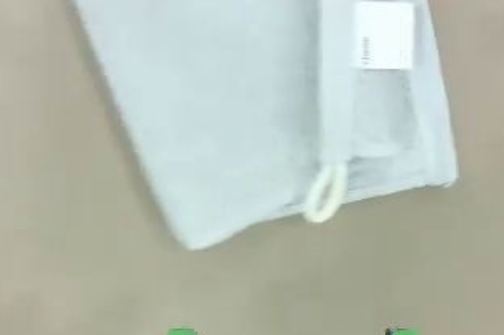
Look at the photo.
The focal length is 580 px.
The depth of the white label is 25.5 centimeters.
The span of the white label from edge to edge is 2.8 centimeters.
